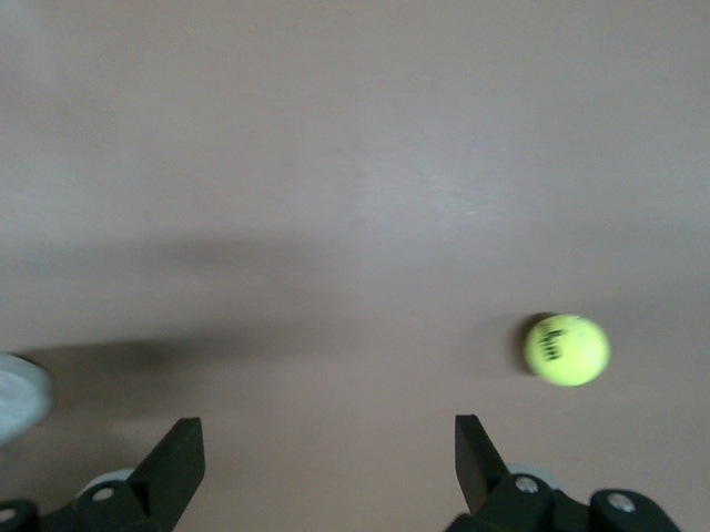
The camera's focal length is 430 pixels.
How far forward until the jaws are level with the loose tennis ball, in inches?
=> 8.6 in.
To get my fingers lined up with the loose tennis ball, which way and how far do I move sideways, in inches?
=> Right by 8.0 in.
